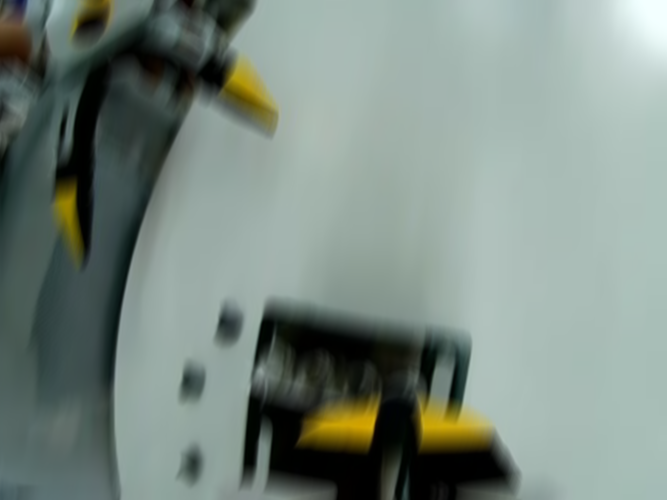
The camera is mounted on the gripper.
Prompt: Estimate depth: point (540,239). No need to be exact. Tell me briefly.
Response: I'd estimate 19 cm.

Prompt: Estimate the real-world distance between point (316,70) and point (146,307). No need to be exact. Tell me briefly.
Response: Close to 26 cm.

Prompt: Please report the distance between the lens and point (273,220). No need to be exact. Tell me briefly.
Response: Around 24 cm.

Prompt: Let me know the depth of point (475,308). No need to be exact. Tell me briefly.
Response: Depth: 19 cm.

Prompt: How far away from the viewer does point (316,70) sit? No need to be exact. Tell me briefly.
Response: That's 28 cm.

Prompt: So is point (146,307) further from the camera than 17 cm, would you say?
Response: Yep

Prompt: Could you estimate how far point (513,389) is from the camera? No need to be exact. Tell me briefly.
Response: About 17 cm from the camera.

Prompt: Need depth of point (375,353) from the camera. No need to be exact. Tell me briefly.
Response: Roughly 16 cm from the viewpoint.

